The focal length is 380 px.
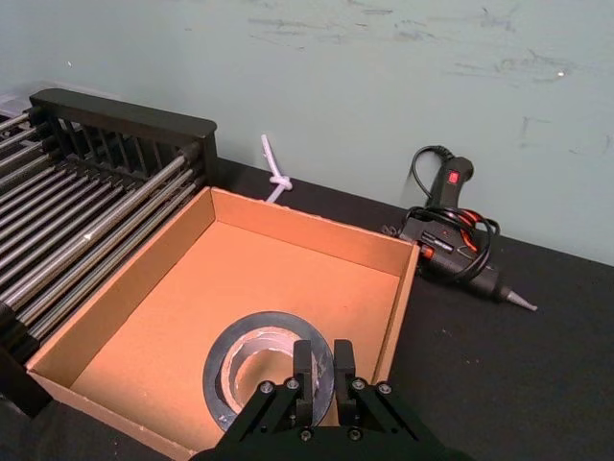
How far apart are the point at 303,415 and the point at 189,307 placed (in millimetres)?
182

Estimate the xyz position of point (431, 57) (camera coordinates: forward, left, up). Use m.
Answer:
(0.315, -0.102, 0.150)

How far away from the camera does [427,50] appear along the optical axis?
313mm

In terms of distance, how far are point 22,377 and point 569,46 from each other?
16.82 inches

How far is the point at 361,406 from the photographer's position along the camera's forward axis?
0.146 metres

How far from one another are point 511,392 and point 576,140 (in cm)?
21.2

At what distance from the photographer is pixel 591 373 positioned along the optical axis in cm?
27.3

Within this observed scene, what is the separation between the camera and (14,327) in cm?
21.2

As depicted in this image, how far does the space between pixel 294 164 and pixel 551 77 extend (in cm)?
25.5

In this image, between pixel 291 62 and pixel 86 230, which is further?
pixel 291 62

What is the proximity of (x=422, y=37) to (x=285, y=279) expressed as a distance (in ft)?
0.760

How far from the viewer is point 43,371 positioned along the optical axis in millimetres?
228

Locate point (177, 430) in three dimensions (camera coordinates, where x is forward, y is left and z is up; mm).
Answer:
(234, 82, -121)

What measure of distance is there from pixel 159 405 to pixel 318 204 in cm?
24.6

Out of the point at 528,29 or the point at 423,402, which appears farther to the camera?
the point at 528,29

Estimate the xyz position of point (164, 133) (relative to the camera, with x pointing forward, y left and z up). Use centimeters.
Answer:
(34.4, 13.2, 9.4)

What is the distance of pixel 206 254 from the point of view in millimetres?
346

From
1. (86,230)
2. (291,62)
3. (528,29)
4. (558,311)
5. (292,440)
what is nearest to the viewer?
(292,440)

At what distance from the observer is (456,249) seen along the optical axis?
32.0 cm

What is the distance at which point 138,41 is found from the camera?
41.9 centimetres

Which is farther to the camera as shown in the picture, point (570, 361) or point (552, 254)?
point (552, 254)

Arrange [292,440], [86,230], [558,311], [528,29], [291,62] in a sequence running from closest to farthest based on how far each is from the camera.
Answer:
[292,440] → [86,230] → [528,29] → [558,311] → [291,62]

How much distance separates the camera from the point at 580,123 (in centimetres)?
30.4
